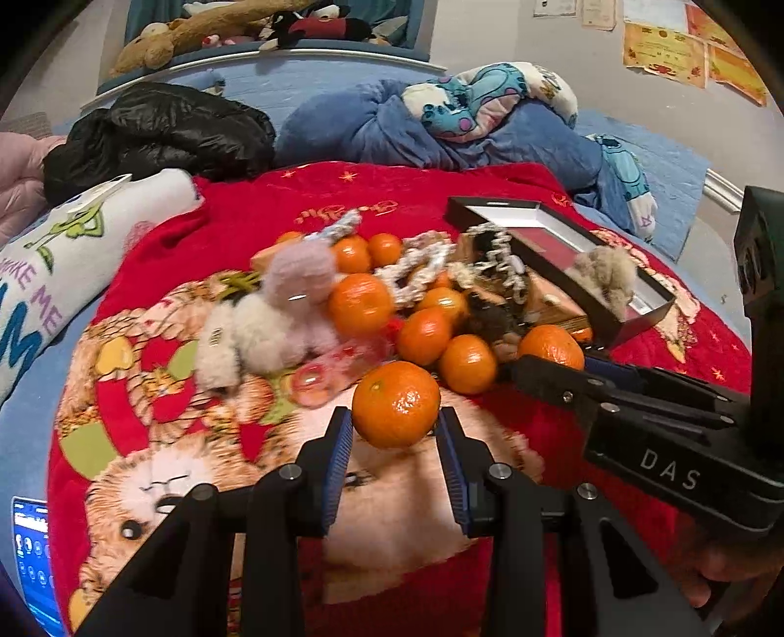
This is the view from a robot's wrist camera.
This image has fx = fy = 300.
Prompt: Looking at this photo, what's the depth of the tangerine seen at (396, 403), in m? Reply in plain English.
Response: The z-distance from the camera to the tangerine seen at (396, 403) is 0.113 meters.

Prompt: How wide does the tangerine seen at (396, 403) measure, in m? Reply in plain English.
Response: Edge to edge, the tangerine seen at (396, 403) spans 0.036 meters.

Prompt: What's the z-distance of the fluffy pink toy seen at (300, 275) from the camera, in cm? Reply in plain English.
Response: Along the camera's viewing axis, the fluffy pink toy seen at (300, 275) is 14.6 centimeters out.

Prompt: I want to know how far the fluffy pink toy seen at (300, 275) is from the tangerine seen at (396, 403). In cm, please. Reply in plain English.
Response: The 3D distance between the fluffy pink toy seen at (300, 275) and the tangerine seen at (396, 403) comes to 8.2 centimeters.

